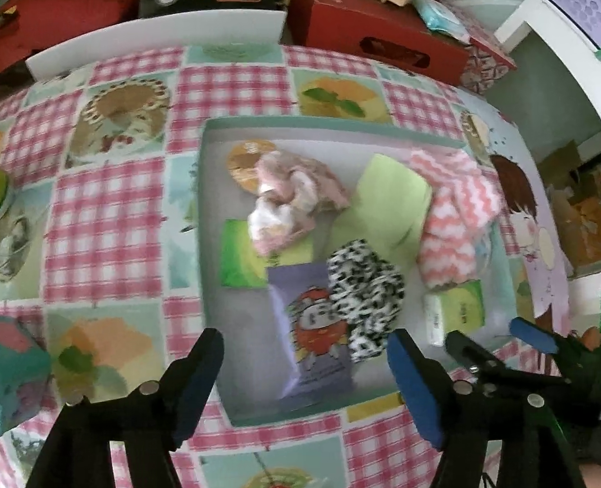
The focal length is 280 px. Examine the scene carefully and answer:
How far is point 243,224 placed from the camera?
0.185 meters

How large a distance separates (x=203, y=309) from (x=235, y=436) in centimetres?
10.3

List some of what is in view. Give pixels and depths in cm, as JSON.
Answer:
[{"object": "teal-rimmed tray", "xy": [202, 203], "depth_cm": 19.5}, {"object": "pale pink floral scrunchie", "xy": [291, 203], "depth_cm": 17.6}, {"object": "green tissue pack", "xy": [458, 312], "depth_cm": 20.4}, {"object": "leopard-print scrunchie", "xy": [365, 298], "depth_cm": 15.4}, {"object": "pink-and-white fuzzy sock", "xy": [458, 221], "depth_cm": 20.5}, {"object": "folded light-green cloth", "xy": [388, 203], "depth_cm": 20.9}]

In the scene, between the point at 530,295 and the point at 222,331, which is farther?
the point at 530,295

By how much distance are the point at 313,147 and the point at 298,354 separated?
0.181m

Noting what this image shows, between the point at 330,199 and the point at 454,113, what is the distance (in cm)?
29.9

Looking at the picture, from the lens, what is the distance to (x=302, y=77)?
0.275 metres

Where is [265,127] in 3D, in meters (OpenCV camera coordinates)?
(-0.031, -0.101, 0.224)

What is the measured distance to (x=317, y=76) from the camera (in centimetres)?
28.0

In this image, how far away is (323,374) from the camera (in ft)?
0.560

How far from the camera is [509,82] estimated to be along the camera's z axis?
65.0 cm

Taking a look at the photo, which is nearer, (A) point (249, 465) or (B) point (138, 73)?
(A) point (249, 465)

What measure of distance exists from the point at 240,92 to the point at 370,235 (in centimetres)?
19.5

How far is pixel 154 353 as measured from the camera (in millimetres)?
170

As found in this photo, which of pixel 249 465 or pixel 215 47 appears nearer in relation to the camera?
pixel 249 465

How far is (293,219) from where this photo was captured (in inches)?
6.74

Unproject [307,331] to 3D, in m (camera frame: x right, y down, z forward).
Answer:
(0.004, 0.054, 0.165)

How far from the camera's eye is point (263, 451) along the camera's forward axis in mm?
165
